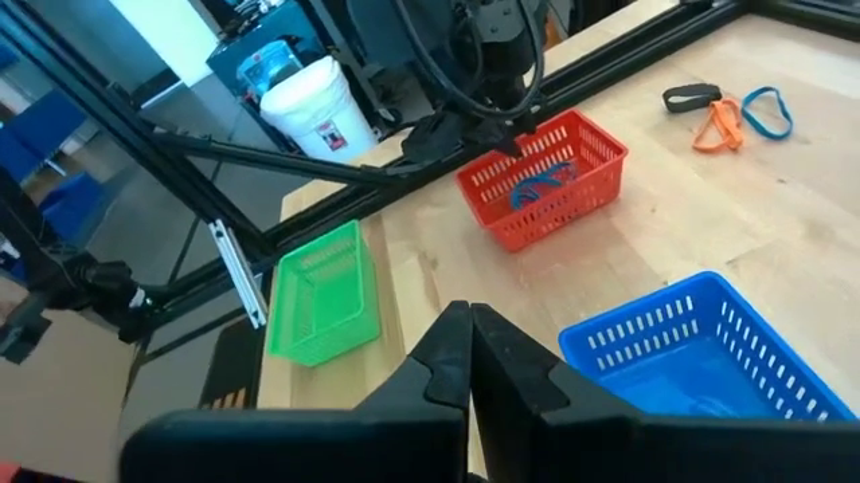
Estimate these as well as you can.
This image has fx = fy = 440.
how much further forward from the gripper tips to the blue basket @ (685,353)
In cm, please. About 17 centimetres.
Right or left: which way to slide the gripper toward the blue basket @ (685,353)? I'm going with right.
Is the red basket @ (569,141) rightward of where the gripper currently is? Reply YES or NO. YES
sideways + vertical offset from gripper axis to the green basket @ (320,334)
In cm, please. You'd move 12 centimetres to the left and 18 centimetres down.
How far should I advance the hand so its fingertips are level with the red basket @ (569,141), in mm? About 407 millimetres, forward only.
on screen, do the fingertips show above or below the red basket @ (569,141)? The fingertips appear below the red basket @ (569,141) in the image.
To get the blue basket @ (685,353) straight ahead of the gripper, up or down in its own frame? To aim directly at the blue basket @ (685,353), the end effector must shift, in its own frame, down.
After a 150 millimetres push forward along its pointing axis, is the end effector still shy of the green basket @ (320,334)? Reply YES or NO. YES
